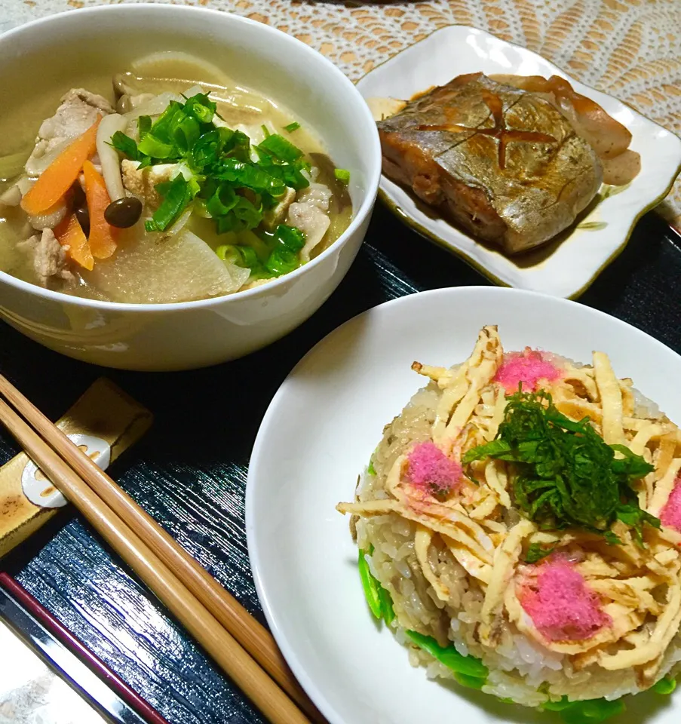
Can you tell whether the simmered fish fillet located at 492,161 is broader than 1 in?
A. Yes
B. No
A
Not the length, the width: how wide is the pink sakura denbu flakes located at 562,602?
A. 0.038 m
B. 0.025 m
B
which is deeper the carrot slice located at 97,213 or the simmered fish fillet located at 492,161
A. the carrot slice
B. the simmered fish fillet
B
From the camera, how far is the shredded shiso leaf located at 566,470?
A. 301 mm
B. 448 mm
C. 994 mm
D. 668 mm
A
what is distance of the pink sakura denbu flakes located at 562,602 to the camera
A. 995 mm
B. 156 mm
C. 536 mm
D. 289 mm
D
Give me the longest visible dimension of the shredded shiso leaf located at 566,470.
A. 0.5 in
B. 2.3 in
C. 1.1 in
B
